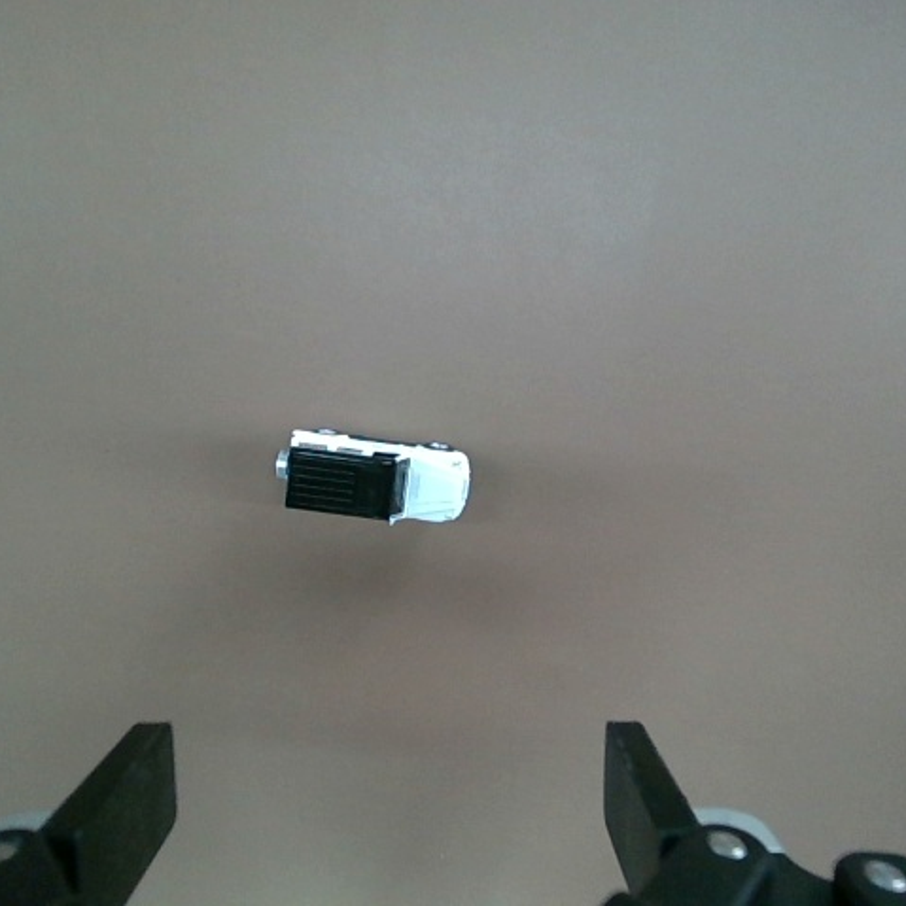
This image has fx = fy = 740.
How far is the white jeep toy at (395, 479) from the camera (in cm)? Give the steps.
True size ≈ 13.0 cm
Opposite edges: (276, 465), (467, 489)
Size in the image = √((467 − 276)² + (489 − 465)²) = 193 px
Depth = focal length × true size ÷ size in the image = 740 × 13.0 ÷ 193 = 49.8 cm
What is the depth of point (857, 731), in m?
0.57
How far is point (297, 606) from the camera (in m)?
0.55
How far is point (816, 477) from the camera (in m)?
0.53
